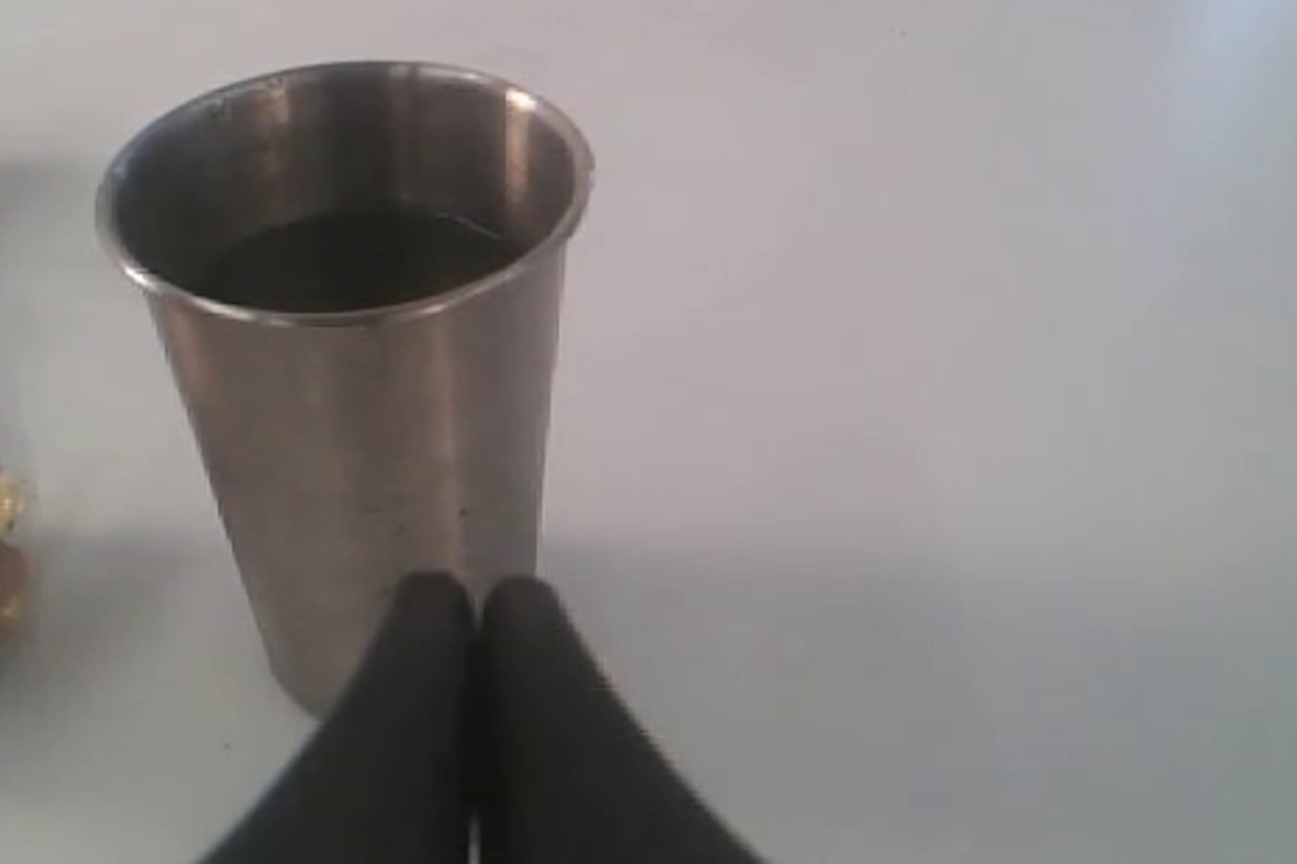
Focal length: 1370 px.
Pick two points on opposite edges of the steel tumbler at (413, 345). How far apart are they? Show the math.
True size: about 7.2 cm
Opposite edges: (194, 432), (563, 286)
Size in pixels = sqrt((563 - 194)^2 + (432 - 286)^2) = 397 px
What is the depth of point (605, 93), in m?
0.526
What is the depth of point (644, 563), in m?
0.335
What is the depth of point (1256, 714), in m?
0.294
